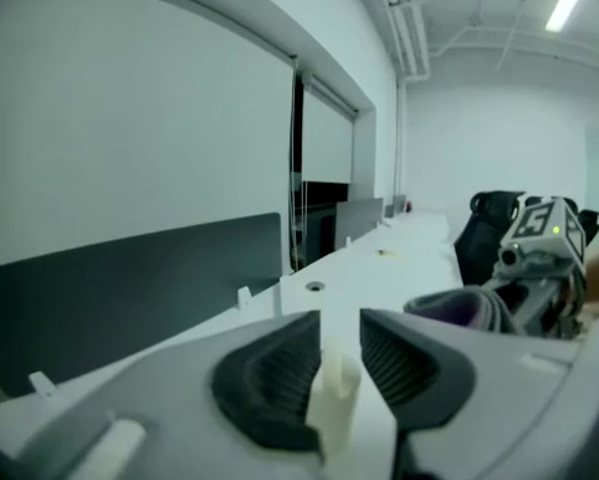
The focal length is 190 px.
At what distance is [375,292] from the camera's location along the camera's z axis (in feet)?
1.86

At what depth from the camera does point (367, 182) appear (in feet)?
4.62

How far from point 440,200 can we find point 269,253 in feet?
8.25

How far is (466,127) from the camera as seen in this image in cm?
157.5

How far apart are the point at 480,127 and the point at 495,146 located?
12.49 inches

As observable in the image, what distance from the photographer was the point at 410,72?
1.60 metres

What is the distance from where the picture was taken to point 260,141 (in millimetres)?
683

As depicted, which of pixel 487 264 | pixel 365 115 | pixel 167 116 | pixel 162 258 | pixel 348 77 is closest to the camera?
pixel 162 258

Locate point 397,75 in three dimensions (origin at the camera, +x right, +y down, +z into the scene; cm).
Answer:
(121.2, -216.5, 169.7)

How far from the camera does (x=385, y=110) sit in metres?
1.38

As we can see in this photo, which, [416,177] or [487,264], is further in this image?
[416,177]

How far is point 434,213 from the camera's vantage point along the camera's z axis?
2.08m

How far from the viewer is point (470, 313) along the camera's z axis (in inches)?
3.33

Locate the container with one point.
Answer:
[333,396]

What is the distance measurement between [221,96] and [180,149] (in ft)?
0.76

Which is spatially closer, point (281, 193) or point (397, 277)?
point (397, 277)

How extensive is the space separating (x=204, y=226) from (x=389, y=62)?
2554 mm

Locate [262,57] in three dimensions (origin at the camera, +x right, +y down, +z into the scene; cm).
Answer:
(-18.1, -72.9, 56.7)
